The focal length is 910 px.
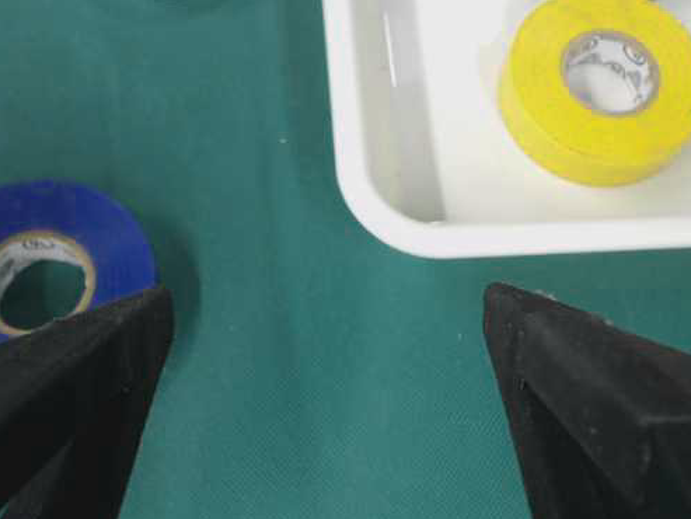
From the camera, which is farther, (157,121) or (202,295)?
(157,121)

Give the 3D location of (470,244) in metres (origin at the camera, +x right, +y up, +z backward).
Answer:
(0.038, 0.005, -0.281)

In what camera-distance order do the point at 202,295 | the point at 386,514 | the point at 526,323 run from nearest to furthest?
the point at 526,323 → the point at 386,514 → the point at 202,295

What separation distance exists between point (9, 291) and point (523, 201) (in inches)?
7.22

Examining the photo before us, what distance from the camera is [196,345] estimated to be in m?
0.302

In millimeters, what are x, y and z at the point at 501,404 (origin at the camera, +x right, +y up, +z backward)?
(52, -49, -303)

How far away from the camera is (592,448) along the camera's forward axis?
10.3cm

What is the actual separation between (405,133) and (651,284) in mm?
104

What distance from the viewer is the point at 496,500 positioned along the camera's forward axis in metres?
0.290

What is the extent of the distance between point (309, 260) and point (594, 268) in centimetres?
10.3

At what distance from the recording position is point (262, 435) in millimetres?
292

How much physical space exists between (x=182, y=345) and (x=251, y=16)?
13.7 cm

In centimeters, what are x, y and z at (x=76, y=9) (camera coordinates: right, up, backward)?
(-10.4, 9.7, -35.2)

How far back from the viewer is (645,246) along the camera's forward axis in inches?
11.36

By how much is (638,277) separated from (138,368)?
0.234 metres

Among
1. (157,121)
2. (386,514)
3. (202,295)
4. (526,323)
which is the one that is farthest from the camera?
(157,121)

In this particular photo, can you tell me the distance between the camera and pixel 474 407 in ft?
0.990

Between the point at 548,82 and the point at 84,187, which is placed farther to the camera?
the point at 548,82

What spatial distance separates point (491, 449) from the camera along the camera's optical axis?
0.296m

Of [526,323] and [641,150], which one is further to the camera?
[641,150]

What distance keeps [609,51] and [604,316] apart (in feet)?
0.338

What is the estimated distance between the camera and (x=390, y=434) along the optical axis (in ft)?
0.970

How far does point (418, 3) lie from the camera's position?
36.4 cm
